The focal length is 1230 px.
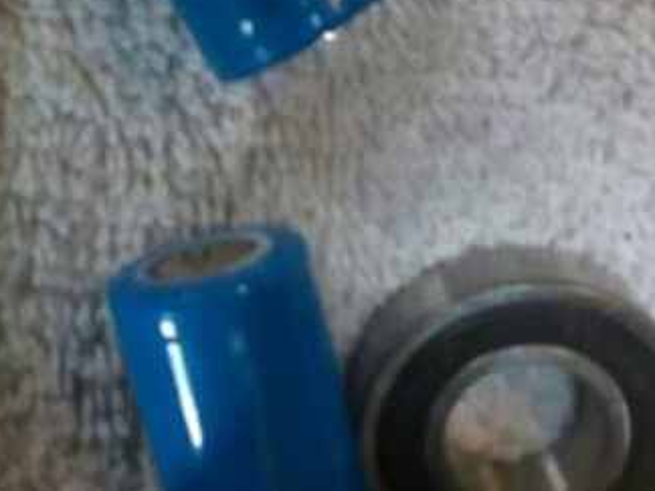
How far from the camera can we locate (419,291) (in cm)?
11.4

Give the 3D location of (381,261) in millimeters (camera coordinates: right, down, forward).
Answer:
(5, 1, 114)

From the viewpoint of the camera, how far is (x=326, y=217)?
0.112 meters

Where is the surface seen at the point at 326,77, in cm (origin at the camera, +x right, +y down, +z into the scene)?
(0.0, -1.5, 10.9)

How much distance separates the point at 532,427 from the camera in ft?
0.389

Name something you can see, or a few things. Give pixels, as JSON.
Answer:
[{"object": "black ring", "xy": [528, 425]}]

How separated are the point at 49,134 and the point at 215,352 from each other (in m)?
0.027

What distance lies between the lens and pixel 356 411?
112 millimetres

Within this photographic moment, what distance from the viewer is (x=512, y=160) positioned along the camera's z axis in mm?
113

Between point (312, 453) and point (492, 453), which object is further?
point (492, 453)

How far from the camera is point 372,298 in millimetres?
115

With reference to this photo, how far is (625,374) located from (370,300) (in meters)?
0.024

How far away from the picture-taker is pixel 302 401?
0.098 m

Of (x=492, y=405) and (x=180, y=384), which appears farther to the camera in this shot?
(x=492, y=405)

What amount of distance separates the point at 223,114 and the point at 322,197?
12 millimetres

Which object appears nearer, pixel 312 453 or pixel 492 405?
pixel 312 453

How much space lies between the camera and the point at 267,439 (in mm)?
96
